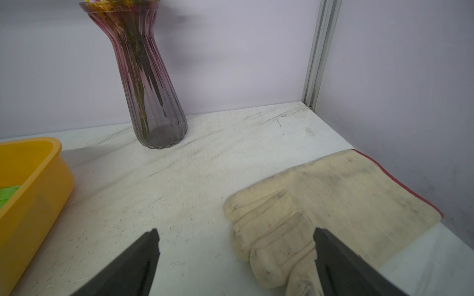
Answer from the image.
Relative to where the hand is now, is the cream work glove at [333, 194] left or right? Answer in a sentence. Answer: To line up with the cream work glove at [333, 194], the gripper must shift right.
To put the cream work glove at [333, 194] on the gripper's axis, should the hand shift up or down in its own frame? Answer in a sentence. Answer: In the end effector's frame, pointing straight at the cream work glove at [333, 194] requires the gripper to move down.
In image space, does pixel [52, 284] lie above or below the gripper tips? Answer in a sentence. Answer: Pixel [52, 284] appears below the gripper tips in the picture.
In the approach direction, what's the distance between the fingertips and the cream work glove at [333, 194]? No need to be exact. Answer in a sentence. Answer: Depth-wise, along the approach, the cream work glove at [333, 194] lies in front of the fingers by 12 centimetres.
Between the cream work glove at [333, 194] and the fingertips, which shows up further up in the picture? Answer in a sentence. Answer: In the picture, the cream work glove at [333, 194] appears further up.
